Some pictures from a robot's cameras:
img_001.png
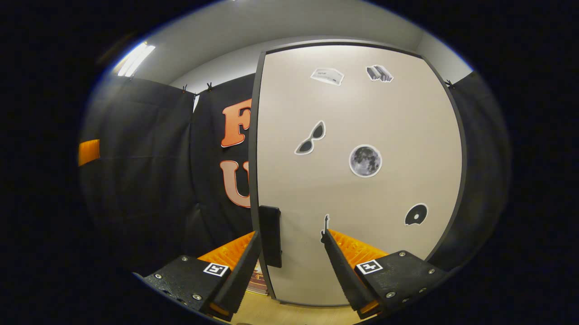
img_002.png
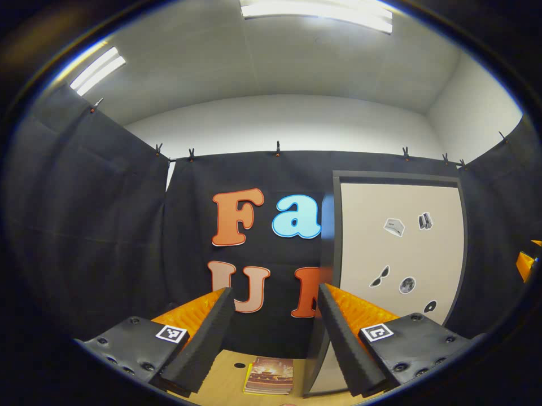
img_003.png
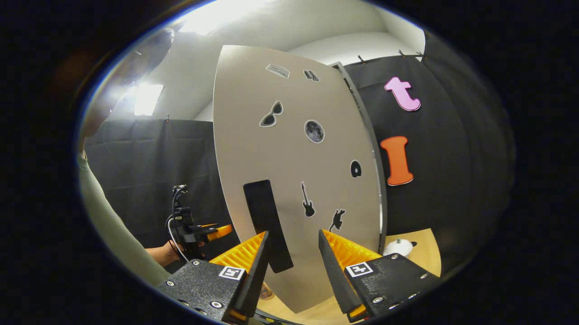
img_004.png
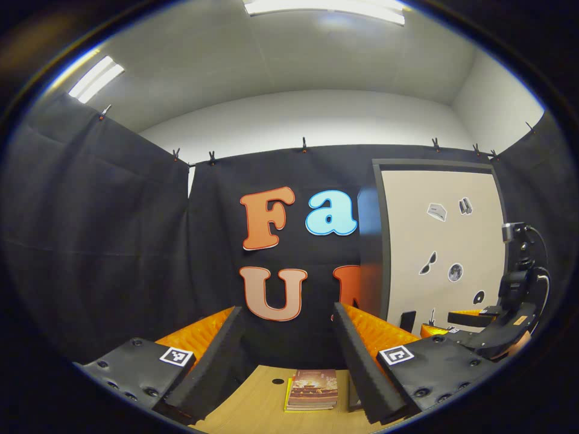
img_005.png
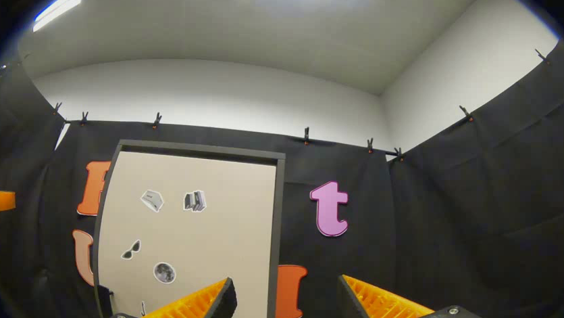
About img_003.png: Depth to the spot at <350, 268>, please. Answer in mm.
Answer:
Roughly 60 millimeters.
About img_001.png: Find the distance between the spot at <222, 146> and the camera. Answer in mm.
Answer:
Looks like 914 millimeters.
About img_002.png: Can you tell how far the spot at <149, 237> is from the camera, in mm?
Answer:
The camera is 761 millimeters from the spot at <149, 237>.
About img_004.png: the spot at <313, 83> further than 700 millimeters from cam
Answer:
Yes.
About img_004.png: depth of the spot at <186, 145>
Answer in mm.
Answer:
1624 millimeters or so.
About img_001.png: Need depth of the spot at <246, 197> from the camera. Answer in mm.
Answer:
Roughly 853 millimeters.
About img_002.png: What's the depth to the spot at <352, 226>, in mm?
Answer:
Its depth is about 341 millimeters.
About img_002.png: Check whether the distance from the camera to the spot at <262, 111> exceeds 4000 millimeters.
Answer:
No.
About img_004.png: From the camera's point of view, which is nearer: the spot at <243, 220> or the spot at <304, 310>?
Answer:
The spot at <304, 310> is nearer the lens.
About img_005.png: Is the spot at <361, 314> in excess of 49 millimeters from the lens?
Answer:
Yes.
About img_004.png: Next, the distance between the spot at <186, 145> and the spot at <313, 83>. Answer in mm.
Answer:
Straight line: 1457 millimeters.
